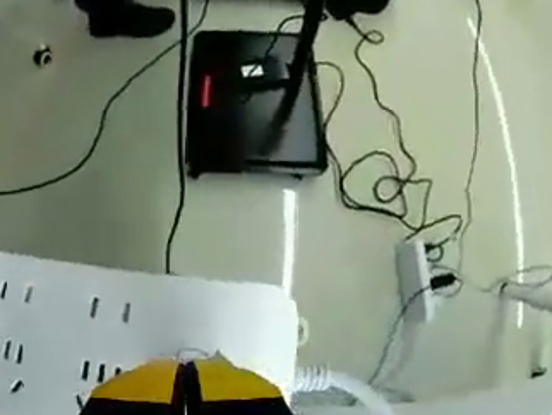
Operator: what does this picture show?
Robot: a yellow and black gripper is in front of a white power strip, with a black box, loose cables and another power strip on a shiny pale floor behind it.
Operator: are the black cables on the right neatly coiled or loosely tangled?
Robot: they're loosely tangled on the floor.
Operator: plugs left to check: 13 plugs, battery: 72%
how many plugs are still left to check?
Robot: 13 plugs
Operator: The spot at pixel (448, 2) or the spot at pixel (175, 186): which one is nearer the camera?
Robot: the spot at pixel (175, 186)
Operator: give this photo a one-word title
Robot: cables
Operator: am i right that the spot at pixel (316, 384) is further from camera than the power strip seen at (50, 309)
True or false?
Robot: true
